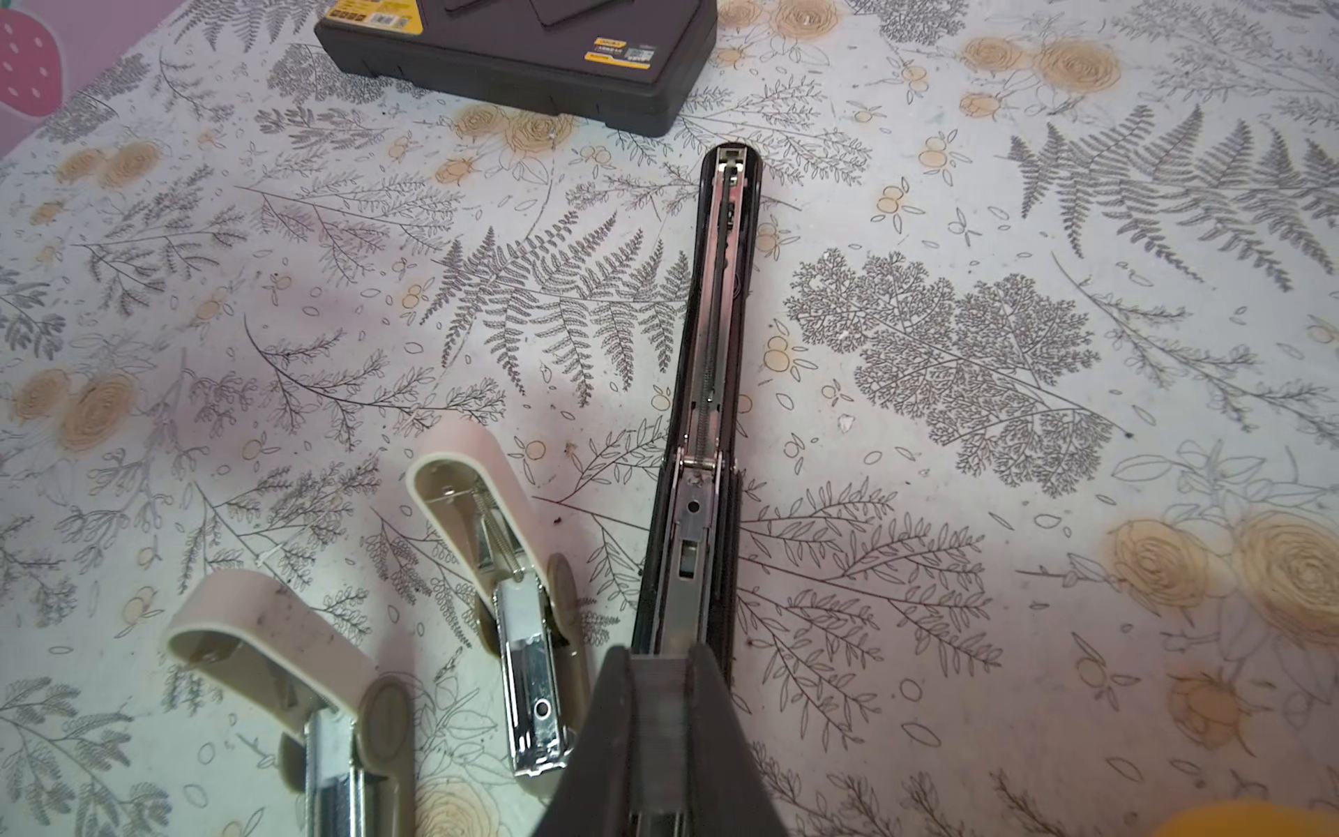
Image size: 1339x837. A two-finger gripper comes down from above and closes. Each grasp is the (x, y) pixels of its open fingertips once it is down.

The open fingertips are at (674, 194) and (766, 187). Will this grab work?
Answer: No

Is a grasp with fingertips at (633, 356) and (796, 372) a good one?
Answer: Yes

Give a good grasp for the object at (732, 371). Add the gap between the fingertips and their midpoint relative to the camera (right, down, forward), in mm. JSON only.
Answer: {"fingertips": [[656, 370], [768, 377]], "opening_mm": 46, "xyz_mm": [21, -13, 195]}

